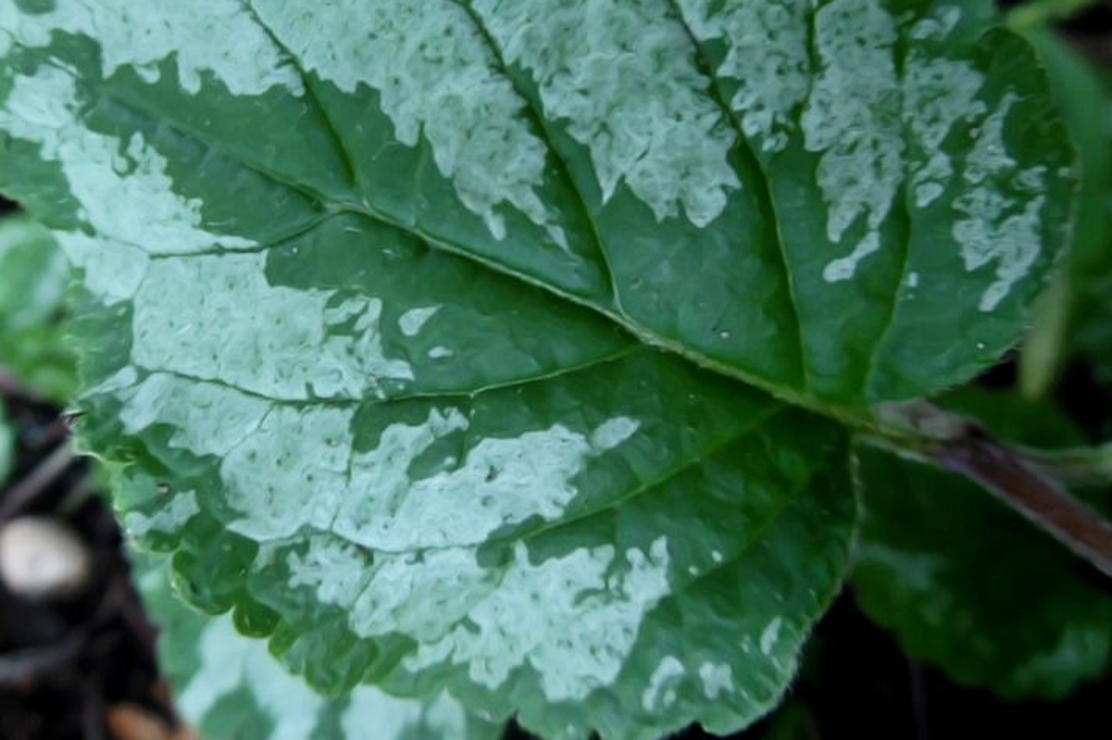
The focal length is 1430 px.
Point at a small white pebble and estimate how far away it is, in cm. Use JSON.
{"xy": [41, 558], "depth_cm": 13.0}
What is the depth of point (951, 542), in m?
0.102
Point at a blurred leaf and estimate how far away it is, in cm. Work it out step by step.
Pixel: (978, 567)
Endpoints: (872, 448), (1056, 695)
Span in the image = √((1056 − 872)² + (695 − 448)²) = 308 px
Actual span ≈ 2.2 cm
Depth = focal length × actual span ÷ span in the image = 1430 × 2.2 ÷ 308 = 10.2 cm
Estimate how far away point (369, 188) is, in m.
0.080
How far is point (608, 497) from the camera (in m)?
0.080
